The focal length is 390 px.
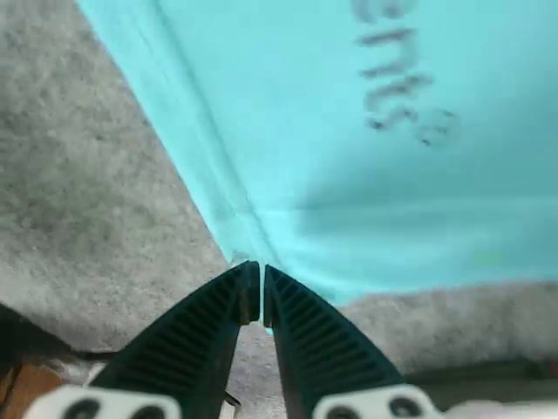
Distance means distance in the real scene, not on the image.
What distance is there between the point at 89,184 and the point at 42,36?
0.062m

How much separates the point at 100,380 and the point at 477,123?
13.7 centimetres

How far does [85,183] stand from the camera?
0.175 meters

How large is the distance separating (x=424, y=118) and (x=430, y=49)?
0.024 m

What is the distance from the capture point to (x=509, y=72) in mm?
127

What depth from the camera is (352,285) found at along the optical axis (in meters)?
0.196

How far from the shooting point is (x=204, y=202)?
174 mm

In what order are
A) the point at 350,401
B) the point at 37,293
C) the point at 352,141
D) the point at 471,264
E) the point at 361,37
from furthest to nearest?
1. the point at 37,293
2. the point at 471,264
3. the point at 352,141
4. the point at 361,37
5. the point at 350,401

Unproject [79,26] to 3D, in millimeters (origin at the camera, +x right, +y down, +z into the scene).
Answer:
(-70, -62, 133)

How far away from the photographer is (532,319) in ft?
0.648

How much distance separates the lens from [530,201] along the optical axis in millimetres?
156

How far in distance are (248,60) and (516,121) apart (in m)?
0.095

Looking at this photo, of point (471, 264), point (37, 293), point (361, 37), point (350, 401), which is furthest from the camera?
point (37, 293)

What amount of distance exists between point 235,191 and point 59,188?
81 millimetres

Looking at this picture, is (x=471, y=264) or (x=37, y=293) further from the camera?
(x=37, y=293)

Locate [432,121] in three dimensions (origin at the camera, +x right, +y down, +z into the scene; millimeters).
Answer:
(52, -31, 140)

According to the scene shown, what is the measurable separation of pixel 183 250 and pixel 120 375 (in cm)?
11.4

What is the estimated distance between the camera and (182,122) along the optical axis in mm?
151

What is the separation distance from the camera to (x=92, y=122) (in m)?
0.155

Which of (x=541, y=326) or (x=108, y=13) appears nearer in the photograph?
(x=108, y=13)

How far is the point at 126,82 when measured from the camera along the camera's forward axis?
14.4cm

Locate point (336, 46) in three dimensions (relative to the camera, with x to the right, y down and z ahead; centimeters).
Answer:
(1.6, -5.3, 12.8)
